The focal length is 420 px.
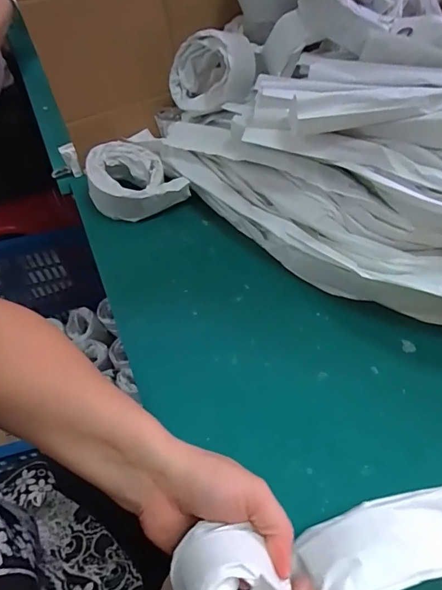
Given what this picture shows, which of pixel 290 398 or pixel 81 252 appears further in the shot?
pixel 81 252

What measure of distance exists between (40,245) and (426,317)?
85.4cm

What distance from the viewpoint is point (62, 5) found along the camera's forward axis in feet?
1.594

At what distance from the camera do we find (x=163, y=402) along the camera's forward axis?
1.358 feet

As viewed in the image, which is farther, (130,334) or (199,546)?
(130,334)

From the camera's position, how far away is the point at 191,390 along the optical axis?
0.421 m

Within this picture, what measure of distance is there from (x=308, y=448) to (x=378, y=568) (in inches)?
4.79

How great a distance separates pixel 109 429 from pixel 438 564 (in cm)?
23.4

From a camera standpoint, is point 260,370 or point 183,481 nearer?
point 183,481

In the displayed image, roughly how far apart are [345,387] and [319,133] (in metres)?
0.250

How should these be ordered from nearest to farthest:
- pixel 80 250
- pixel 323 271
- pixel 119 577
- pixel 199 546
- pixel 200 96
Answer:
pixel 199 546, pixel 119 577, pixel 323 271, pixel 200 96, pixel 80 250

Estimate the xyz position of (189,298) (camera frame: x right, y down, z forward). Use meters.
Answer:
(-0.035, 0.003, 0.475)

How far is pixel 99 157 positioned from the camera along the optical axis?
0.533m

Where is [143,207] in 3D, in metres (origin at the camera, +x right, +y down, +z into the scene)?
(-0.096, -0.108, 0.520)

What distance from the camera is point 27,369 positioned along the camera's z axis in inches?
11.49

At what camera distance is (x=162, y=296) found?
0.478 metres

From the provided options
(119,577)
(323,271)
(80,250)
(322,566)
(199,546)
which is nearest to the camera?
(199,546)

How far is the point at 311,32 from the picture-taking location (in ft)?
1.473

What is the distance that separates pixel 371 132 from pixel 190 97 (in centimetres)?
25.5

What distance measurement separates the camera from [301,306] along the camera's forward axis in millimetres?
469

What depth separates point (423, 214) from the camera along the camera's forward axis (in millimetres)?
404

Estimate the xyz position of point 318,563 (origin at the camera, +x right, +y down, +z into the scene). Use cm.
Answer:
(6.5, 17.9, 27.7)

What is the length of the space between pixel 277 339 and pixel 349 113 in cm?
23.2
